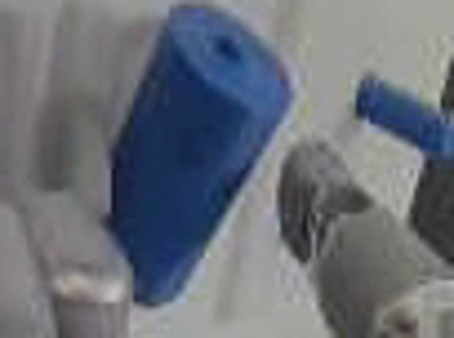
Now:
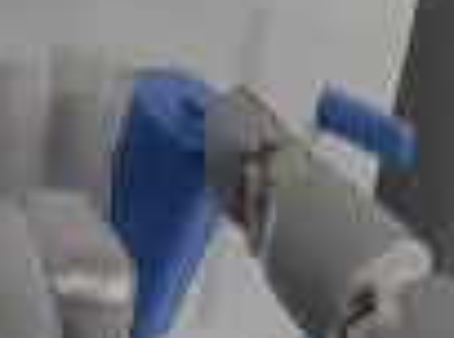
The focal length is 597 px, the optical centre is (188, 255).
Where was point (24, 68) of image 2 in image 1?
[28, 23]
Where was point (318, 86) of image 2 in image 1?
[358, 75]
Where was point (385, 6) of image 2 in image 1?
out of view
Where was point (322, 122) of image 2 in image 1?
[362, 112]
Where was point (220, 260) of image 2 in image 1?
[247, 250]
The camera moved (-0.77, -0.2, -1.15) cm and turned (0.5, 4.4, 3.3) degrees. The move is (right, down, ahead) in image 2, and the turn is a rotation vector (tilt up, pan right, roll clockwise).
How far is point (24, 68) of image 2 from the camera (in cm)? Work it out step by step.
Same point in image 1: (28, 23)
Lens distortion: too large to triangulate
Estimated depth ≈ 14.6 cm
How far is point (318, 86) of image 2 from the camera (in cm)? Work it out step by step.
Same point in image 1: (358, 75)
Lens distortion: too large to triangulate
Estimated depth ≈ 25.5 cm
